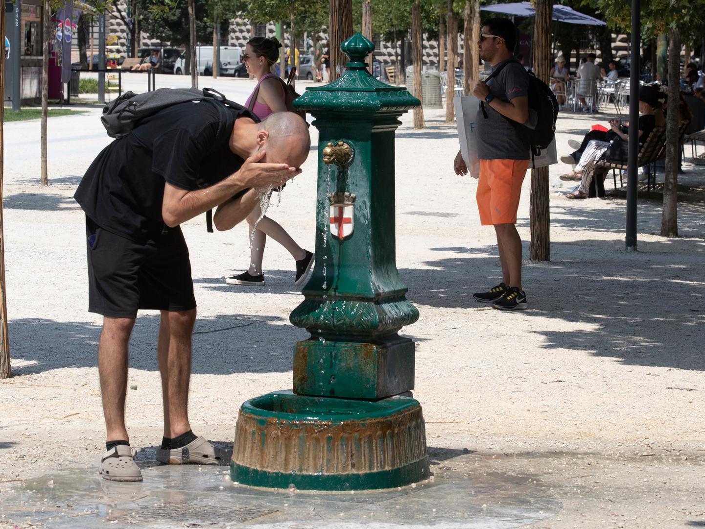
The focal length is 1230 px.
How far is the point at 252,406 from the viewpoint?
4.49m

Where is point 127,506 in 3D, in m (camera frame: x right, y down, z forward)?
(-0.75, 0.81, 4.10)

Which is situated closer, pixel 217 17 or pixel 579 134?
pixel 579 134

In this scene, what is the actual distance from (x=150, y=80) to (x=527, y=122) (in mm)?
23943

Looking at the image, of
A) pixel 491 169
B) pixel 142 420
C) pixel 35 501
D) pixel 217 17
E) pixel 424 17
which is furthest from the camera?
pixel 217 17

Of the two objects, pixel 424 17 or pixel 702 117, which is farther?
pixel 424 17

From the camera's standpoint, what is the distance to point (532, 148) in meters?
8.28

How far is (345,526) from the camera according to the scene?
3876mm

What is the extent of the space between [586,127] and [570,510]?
80.9 ft

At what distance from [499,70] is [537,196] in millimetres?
2450

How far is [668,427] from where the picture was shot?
18.0ft

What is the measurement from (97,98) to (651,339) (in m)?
32.5

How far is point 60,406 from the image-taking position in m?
5.75

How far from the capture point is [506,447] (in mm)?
5116

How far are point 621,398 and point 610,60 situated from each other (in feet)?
142

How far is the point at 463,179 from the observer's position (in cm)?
1750

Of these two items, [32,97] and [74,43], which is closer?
[32,97]

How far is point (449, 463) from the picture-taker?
4.78m

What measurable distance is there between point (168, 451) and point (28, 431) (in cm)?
83

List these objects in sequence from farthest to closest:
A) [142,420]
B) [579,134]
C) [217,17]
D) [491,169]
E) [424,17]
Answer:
[217,17]
[424,17]
[579,134]
[491,169]
[142,420]

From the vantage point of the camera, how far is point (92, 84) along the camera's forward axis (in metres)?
43.7

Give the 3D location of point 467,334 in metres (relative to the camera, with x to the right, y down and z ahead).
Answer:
(0.70, 0.43, 7.58)

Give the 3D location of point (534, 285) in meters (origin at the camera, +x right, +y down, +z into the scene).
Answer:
(1.37, 0.16, 9.37)
